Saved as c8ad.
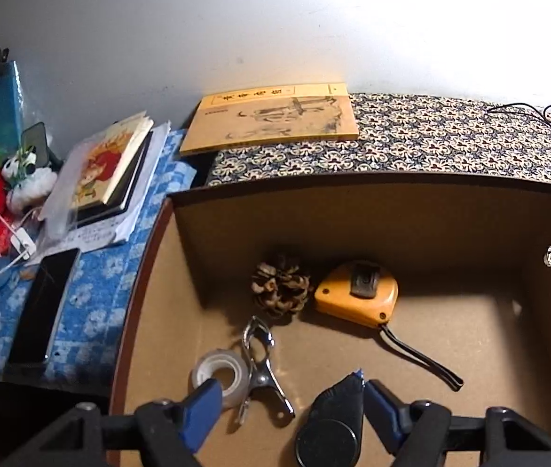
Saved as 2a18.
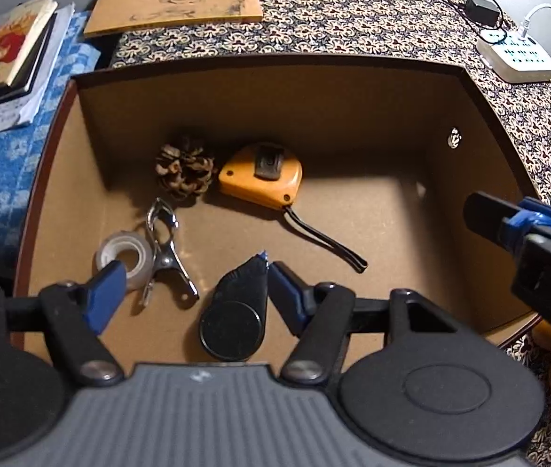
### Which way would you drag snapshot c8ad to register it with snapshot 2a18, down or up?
Up

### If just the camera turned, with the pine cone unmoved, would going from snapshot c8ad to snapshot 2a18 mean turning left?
No

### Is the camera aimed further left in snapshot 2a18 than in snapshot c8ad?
No

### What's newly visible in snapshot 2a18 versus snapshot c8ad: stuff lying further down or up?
Down

